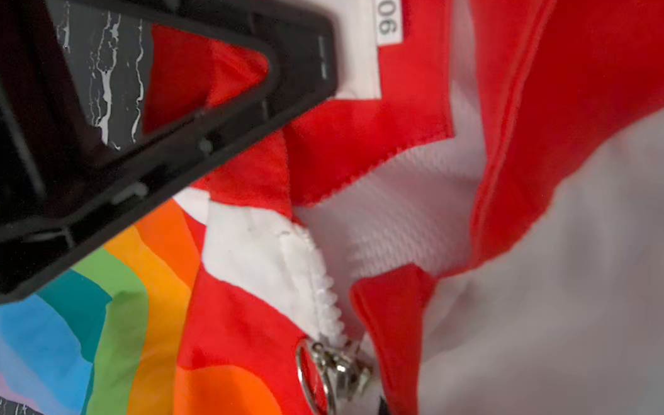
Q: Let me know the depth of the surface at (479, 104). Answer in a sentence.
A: As far as I can tell, the surface at (479, 104) is 9.2 centimetres from the camera.
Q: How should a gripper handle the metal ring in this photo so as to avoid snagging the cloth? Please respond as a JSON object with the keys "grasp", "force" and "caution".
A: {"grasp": "close the jaws on the ring itself", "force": "gentle but firm", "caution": "keep loose fabric clear of the jaws"}
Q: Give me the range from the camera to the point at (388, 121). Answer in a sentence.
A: The distance between the camera and the point at (388, 121) comes out to 9.5 centimetres.
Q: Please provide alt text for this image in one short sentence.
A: A close view of a colourful fabric item with a zip, seen beside a black gripper part.
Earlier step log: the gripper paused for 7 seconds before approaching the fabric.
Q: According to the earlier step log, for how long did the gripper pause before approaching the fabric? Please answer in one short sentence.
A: The gripper paused for 7 seconds.
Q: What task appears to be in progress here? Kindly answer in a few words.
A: Handling a garment-like fabric item.
